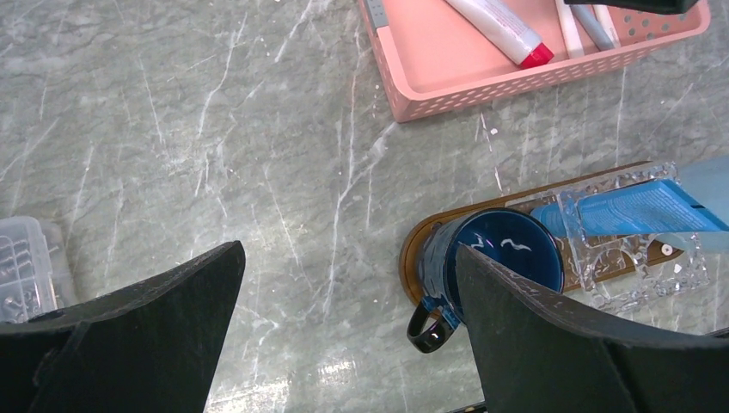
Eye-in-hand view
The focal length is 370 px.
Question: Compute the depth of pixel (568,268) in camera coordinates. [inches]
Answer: 10.9 inches

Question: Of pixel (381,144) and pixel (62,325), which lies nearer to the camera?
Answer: Pixel (62,325)

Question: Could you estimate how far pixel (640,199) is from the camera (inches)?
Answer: 8.7 inches

